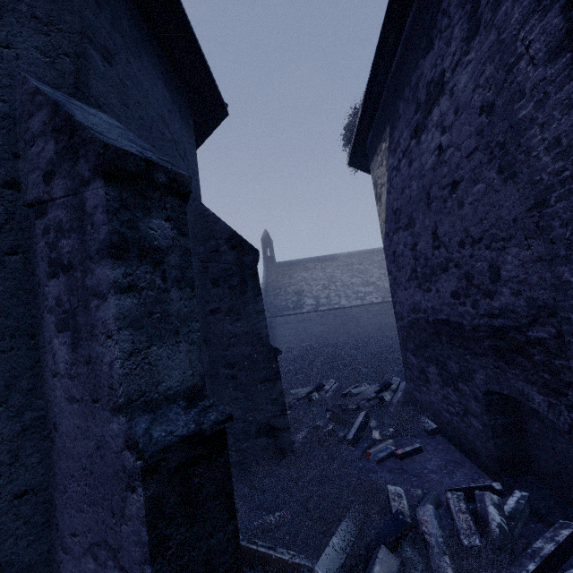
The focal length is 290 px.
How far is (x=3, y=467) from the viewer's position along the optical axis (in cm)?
204

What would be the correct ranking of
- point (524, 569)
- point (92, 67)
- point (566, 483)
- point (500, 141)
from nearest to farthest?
point (524, 569) → point (92, 67) → point (500, 141) → point (566, 483)

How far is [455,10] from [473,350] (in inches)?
174

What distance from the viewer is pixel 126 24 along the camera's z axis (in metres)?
3.70

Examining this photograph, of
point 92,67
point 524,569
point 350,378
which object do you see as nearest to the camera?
point 524,569

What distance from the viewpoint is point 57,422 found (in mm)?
2098

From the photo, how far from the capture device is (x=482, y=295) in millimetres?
3828

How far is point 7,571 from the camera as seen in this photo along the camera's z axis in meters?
1.98

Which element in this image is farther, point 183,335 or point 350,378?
point 350,378

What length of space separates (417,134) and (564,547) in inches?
224

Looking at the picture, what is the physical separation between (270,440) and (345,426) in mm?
1983

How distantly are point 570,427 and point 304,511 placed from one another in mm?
2988

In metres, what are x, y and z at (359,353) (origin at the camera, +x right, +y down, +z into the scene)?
(3.94, 3.60, 15.45)

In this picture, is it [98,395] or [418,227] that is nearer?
[98,395]

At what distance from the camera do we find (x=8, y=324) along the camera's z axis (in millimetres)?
2172

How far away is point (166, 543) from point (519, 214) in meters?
4.06

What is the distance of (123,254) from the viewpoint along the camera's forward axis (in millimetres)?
1852

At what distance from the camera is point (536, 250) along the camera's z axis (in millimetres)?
2865

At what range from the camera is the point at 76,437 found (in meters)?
1.95

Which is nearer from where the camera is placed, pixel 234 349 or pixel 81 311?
pixel 81 311

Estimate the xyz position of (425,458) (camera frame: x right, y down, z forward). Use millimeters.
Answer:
(2477, 3067, 5098)

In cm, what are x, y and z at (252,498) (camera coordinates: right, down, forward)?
(-50, 307, 416)

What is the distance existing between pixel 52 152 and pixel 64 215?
0.48m
